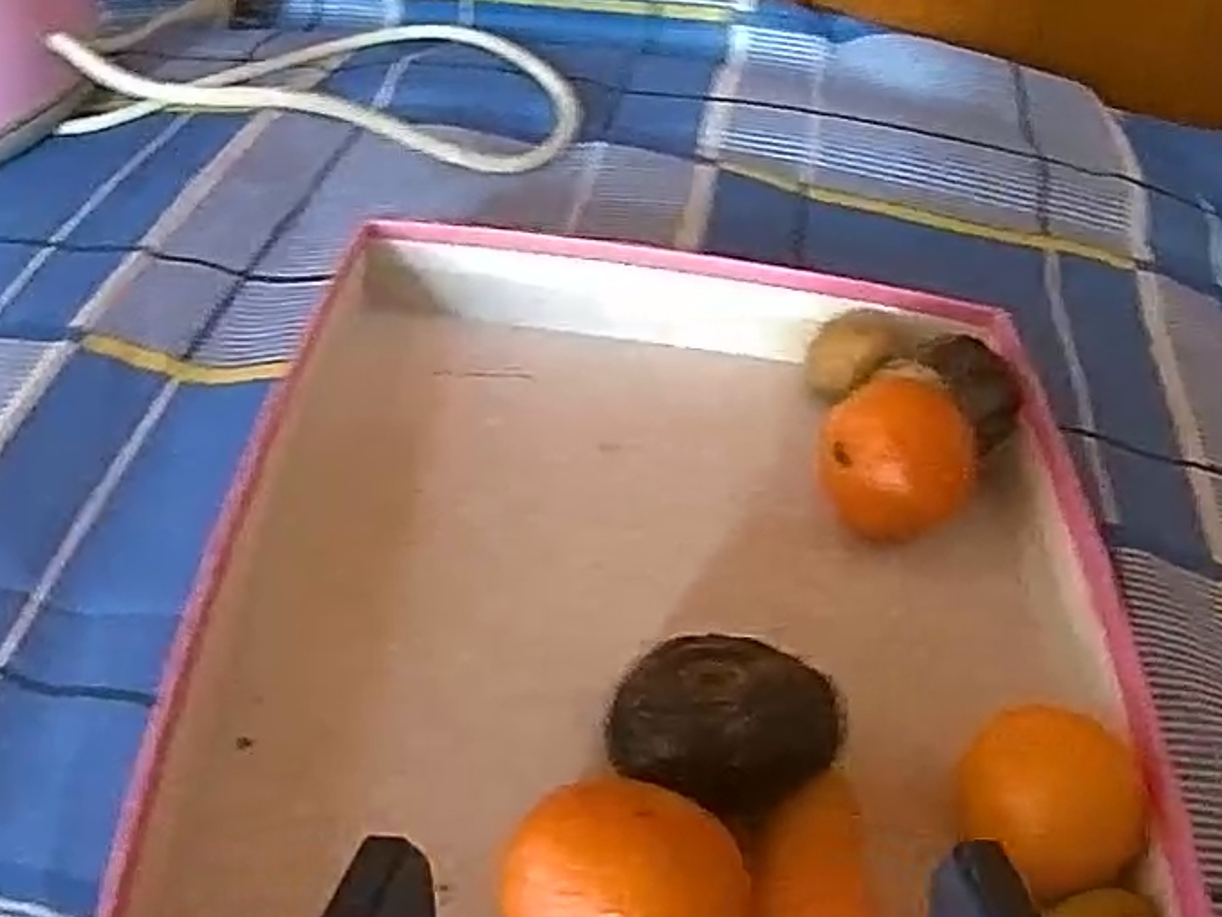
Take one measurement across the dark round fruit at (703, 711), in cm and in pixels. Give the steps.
Actual span ≈ 4.0 cm
Endpoints: (630, 666), (814, 780)
Span in the image = √((814 - 630)² + (780 - 666)²) = 216 px
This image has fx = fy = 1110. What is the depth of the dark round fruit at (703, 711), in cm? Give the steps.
Distance from the camera = focal length × actual span / span in the image = 1110 × 4.0 / 216 = 20.6 cm
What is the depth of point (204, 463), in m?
0.264
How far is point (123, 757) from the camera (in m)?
0.206
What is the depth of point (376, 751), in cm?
21.1
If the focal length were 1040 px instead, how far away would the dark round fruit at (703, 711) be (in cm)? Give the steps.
Distance from the camera = focal length × actual span / span in the image = 1040 × 4.0 / 216 = 19.3 cm
